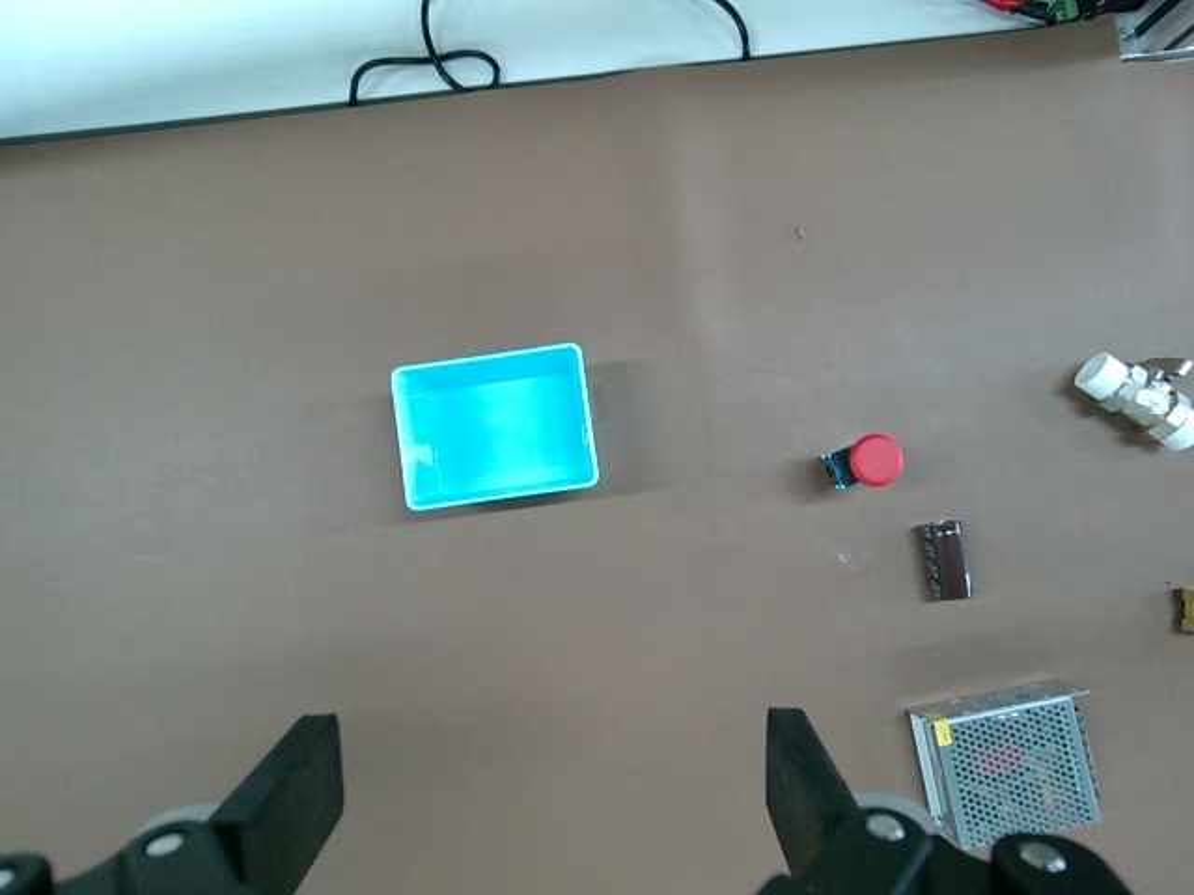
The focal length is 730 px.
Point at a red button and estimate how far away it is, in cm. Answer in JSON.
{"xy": [877, 455], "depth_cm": 52.3}
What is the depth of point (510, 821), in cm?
58.8
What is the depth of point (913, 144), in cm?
61.4
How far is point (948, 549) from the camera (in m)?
0.578
